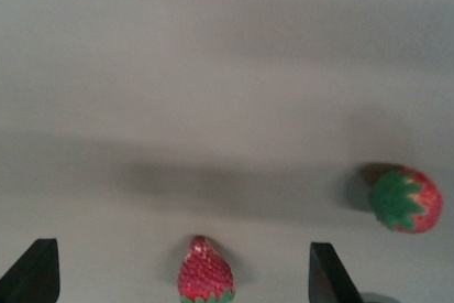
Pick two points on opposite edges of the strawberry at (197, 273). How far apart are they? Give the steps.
Real size ≈ 2.8 cm
Opposite edges: (179, 273), (231, 273)
Apparent size = 231 − 179 = 52 px
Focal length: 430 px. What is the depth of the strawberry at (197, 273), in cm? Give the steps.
Distance from the camera = focal length × real size / apparent size = 430 × 2.8 / 52 = 23.2 cm
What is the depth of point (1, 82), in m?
0.208
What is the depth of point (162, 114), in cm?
21.1
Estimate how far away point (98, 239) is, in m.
0.239
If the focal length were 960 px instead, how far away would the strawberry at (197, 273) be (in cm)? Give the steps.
Distance from the camera = focal length × real size / apparent size = 960 × 2.8 / 52 = 51.7 cm
